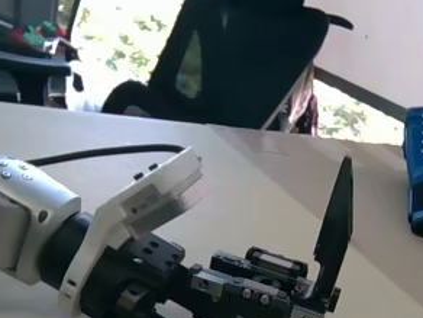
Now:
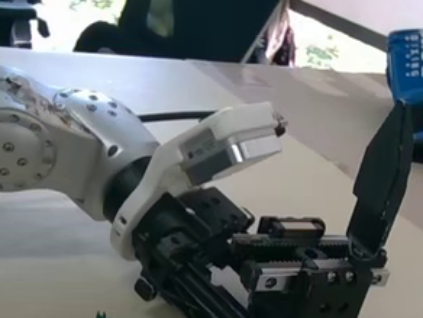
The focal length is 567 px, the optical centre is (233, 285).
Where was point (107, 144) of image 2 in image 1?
moved
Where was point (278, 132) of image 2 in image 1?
moved
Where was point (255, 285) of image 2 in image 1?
moved
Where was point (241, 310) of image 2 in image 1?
moved
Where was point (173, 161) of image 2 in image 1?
moved
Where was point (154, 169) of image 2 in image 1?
moved
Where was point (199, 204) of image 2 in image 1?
moved
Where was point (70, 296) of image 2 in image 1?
out of view
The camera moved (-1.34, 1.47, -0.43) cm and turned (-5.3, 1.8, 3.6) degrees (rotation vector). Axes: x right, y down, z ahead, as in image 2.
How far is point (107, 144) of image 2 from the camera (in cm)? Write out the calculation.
In image 1: it moved, so can't triangulate
Estimated depth ≈ 30.9 cm
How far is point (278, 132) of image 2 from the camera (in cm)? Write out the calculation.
In image 1: it moved, so can't triangulate
Estimated depth ≈ 29.2 cm
